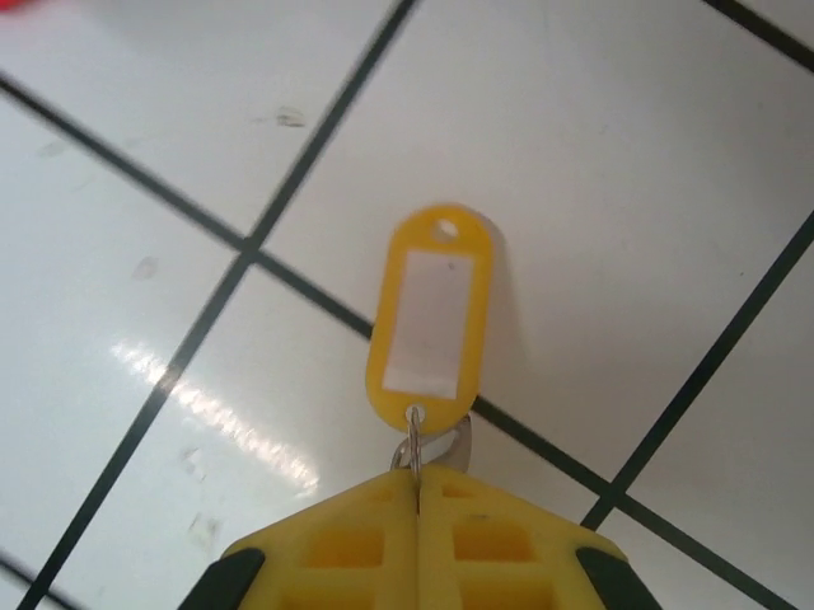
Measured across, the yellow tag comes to 2.3 cm.
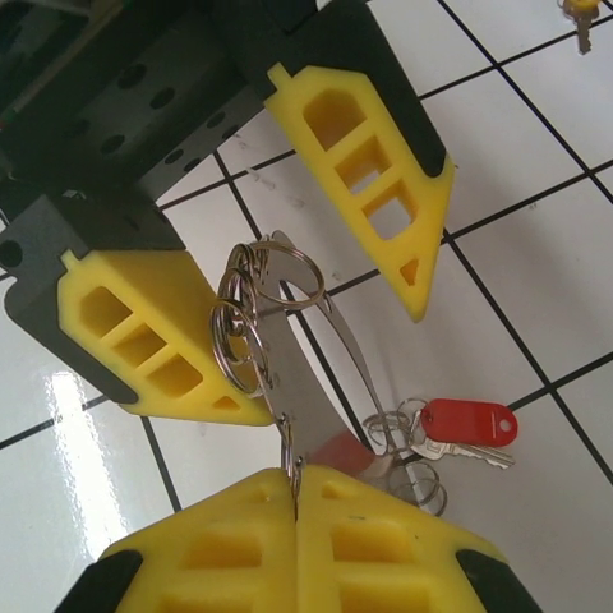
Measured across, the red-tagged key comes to 2.1 cm.
